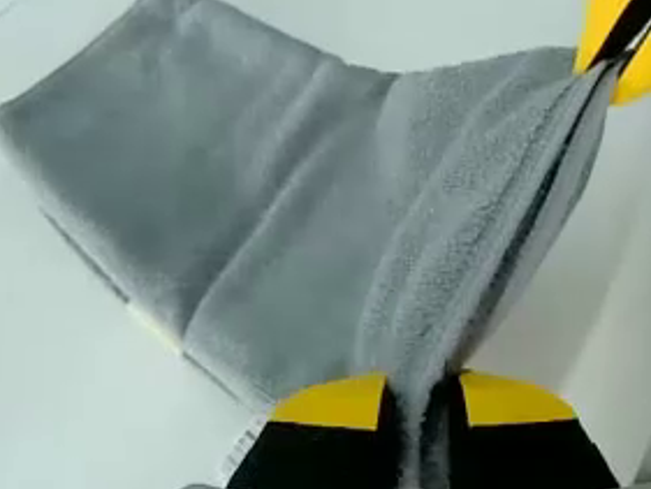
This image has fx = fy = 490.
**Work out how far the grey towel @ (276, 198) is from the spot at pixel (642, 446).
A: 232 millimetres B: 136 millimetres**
A: 232 millimetres

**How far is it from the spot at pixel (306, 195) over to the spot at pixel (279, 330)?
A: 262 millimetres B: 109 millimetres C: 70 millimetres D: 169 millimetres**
C: 70 millimetres

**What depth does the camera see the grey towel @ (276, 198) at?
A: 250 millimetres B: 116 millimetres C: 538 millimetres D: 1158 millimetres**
A: 250 millimetres

